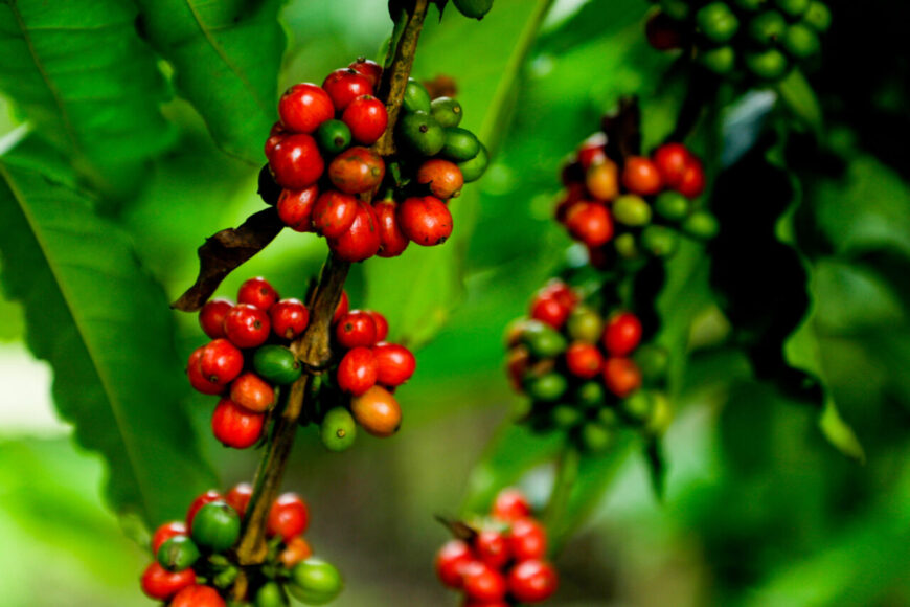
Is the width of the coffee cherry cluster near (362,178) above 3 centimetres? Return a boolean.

True

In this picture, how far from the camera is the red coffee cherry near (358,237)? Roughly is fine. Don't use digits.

Thirty-two centimetres

